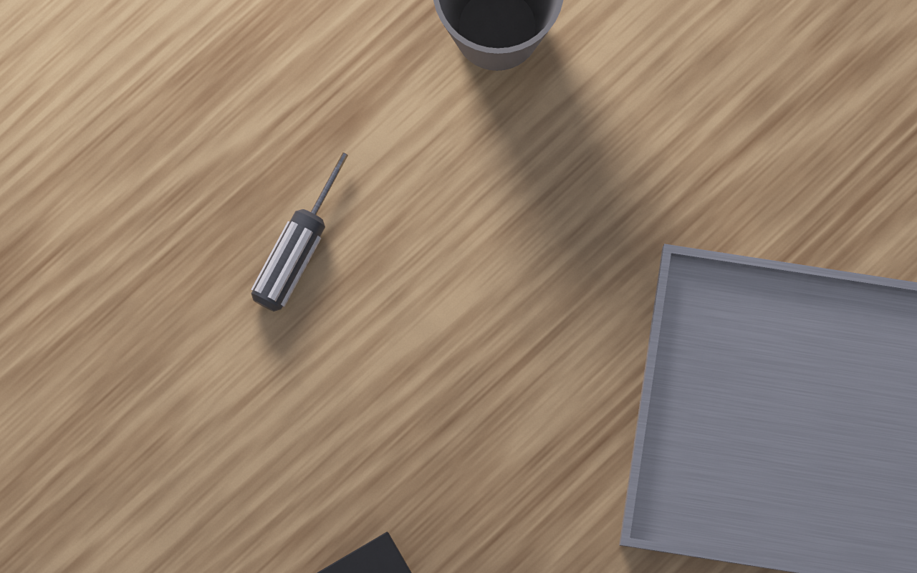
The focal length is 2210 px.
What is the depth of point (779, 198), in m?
1.293
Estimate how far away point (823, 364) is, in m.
1.276
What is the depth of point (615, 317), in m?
1.284
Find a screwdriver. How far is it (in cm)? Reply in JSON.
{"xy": [292, 252], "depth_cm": 127.0}
